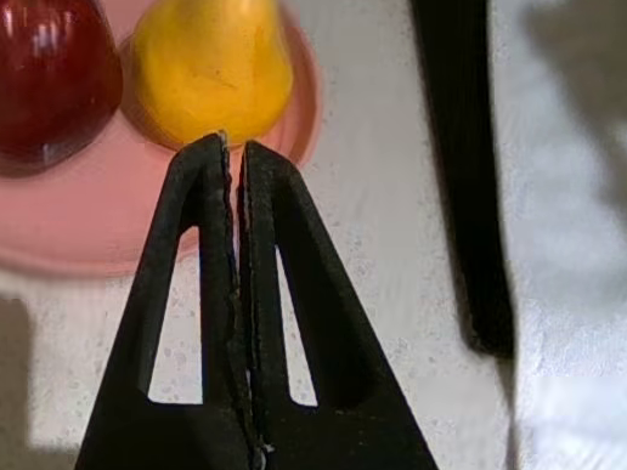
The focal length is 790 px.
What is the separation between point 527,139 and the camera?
404 mm

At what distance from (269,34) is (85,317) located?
136mm

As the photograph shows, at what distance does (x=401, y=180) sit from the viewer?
385mm

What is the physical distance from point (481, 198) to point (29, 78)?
0.211m

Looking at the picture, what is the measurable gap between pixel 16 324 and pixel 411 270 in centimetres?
17.0

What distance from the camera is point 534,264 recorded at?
367 millimetres

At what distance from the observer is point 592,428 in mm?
336

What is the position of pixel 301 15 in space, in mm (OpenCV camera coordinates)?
(-8, -118, 429)

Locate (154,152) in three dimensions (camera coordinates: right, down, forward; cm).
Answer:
(-7.3, -3.7, 35.4)

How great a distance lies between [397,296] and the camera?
353 mm

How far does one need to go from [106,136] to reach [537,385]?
0.680ft

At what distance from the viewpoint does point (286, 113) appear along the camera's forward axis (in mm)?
379

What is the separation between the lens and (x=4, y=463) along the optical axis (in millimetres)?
280

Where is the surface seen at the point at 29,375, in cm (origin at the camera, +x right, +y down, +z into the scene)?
(-11.1, 5.6, 29.9)

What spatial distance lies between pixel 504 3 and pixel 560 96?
0.065m

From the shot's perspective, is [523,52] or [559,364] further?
[523,52]

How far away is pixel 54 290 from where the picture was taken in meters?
0.317

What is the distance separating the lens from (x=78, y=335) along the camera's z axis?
31.2 centimetres
